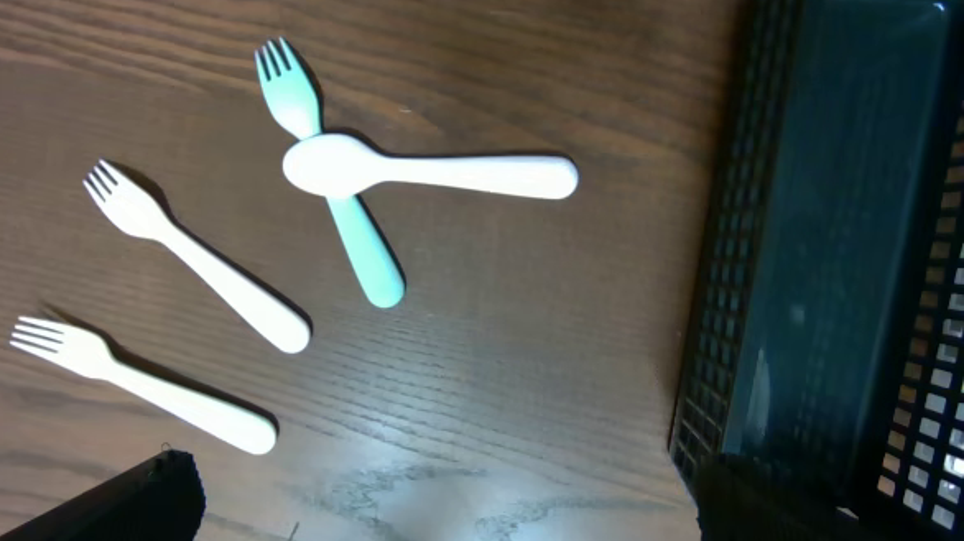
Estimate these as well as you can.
Q: If the hand sits mid-frame, which side of it, right or left, has less room to spare because of the black basket at 823,357?
A: right
Q: If the camera had to face the black basket at 823,357 squarely, which way would it rotate, left or right?
A: right
